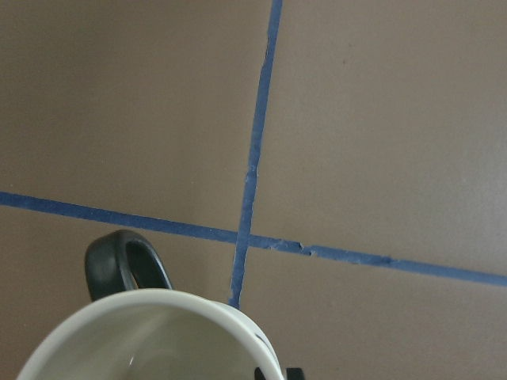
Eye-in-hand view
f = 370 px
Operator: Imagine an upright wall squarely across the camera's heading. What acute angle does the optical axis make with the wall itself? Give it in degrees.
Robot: 16°
